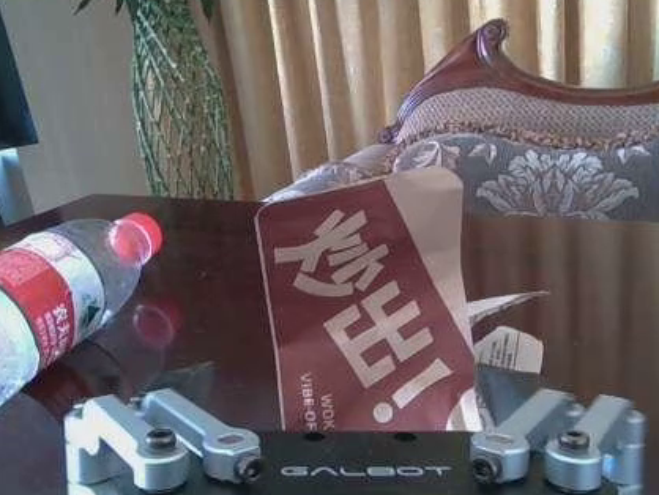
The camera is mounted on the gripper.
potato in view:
false
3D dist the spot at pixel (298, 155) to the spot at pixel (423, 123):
1.1 meters
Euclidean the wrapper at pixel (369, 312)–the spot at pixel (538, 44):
2.0 meters
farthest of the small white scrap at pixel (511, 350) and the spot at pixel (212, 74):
the spot at pixel (212, 74)
